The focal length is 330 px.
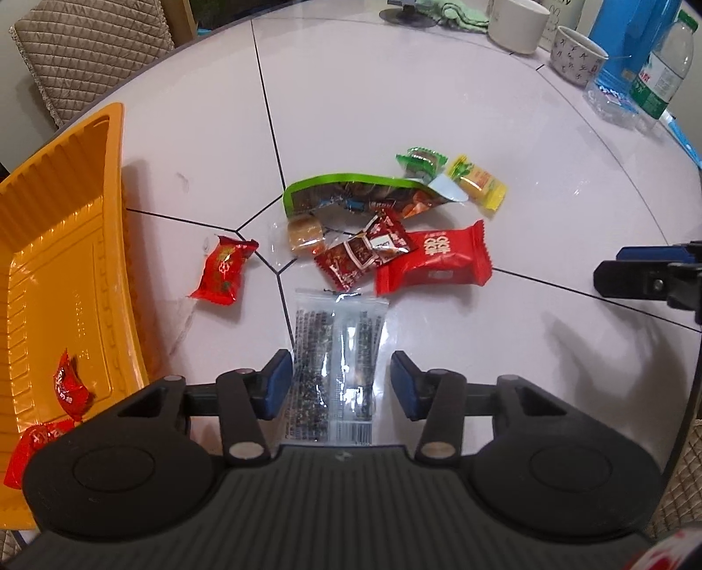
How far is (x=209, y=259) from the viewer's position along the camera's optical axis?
0.179 metres

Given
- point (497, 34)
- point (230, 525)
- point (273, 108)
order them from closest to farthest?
point (230, 525) → point (273, 108) → point (497, 34)

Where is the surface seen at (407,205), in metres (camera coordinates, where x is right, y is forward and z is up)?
(0.040, 0.196, 0.044)

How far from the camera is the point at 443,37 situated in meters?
0.349

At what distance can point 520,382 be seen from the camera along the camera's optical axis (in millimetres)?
87

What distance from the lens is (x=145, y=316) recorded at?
18.5 centimetres

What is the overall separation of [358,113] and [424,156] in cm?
8.4

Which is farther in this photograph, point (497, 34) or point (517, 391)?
point (497, 34)

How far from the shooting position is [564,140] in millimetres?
264

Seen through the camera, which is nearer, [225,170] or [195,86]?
[225,170]

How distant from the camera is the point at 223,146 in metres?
0.247

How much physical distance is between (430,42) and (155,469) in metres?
0.478

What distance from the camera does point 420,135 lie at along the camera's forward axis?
9.94 inches

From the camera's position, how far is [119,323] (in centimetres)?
11.4

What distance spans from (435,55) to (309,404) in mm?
399

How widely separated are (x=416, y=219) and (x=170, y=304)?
17.1cm

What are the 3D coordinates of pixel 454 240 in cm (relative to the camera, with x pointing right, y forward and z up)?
(6.2, 17.4, 2.1)

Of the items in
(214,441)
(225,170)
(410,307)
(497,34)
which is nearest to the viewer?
(214,441)

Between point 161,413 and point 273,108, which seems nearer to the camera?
point 161,413

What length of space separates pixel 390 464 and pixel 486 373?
140 mm

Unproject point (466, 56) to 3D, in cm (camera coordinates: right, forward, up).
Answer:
(15.7, 32.6, 28.2)

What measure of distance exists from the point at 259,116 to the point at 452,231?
7.85 inches

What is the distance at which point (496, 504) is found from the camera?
0.042m
